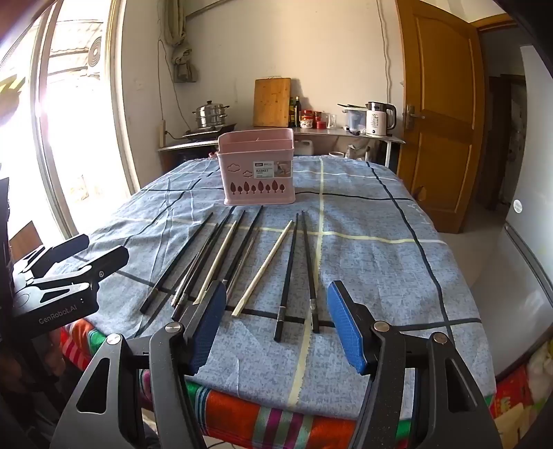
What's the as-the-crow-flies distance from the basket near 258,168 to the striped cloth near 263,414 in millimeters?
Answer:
377 mm
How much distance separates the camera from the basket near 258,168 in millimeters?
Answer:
389 mm
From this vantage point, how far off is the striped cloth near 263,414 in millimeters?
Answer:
117 mm
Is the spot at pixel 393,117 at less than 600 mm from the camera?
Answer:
no
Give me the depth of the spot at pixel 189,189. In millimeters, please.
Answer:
524 mm
